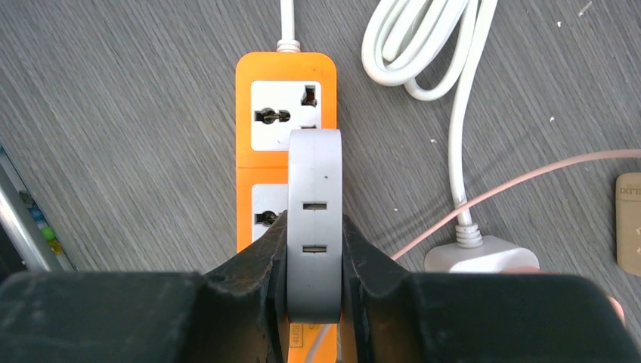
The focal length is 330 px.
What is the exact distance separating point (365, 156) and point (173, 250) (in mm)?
123

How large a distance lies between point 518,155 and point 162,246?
21.5cm

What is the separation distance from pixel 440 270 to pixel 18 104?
251 millimetres

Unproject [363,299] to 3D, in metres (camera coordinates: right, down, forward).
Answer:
(0.008, 0.022, 0.063)

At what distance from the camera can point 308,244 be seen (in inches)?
4.12

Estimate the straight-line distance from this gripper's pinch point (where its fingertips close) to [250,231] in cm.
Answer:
3.3

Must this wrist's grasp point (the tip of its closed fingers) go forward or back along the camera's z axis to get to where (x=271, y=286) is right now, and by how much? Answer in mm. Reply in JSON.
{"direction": "back", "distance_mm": 65}

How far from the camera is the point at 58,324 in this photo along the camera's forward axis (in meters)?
0.031

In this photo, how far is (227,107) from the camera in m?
0.186

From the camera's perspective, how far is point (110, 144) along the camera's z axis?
0.185 metres

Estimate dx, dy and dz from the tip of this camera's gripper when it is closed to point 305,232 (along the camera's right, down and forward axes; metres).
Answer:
(-0.002, -0.001, -0.045)

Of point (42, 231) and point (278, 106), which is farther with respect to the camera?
point (42, 231)

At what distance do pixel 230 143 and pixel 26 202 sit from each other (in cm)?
12.1

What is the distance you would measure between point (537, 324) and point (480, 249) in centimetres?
15.8

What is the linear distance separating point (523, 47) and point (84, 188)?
10.55 inches

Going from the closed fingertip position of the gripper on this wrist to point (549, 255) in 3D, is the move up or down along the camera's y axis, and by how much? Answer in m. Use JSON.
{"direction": "down", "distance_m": 0.027}

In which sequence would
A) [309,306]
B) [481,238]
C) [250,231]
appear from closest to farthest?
1. [309,306]
2. [250,231]
3. [481,238]

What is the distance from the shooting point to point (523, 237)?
7.63 inches

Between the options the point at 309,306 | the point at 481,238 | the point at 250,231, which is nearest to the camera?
the point at 309,306

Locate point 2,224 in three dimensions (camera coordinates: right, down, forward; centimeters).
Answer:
(-18.1, 2.4, 18.3)

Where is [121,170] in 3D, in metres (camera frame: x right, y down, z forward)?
(-0.115, -0.007, 0.186)

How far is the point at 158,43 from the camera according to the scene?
184mm

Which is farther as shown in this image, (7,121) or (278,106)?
(7,121)

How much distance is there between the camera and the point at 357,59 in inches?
7.39

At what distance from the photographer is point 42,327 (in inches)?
1.20

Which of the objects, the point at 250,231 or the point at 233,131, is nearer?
the point at 250,231

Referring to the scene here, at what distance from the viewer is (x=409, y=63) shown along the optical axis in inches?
6.21
